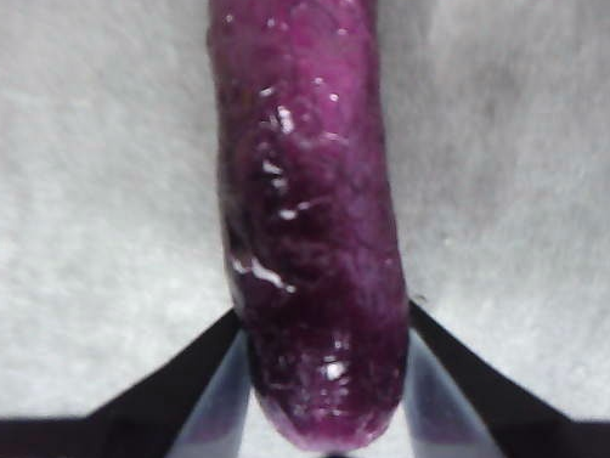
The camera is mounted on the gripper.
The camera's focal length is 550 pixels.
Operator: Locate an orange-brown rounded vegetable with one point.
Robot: There isn't an orange-brown rounded vegetable in this view.
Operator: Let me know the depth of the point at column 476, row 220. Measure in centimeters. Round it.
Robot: 14 cm
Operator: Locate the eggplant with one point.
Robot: column 309, row 224
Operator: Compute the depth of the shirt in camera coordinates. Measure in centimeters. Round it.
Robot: I don't see the shirt anywhere in the frame.
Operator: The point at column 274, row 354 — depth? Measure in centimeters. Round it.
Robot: 11 cm
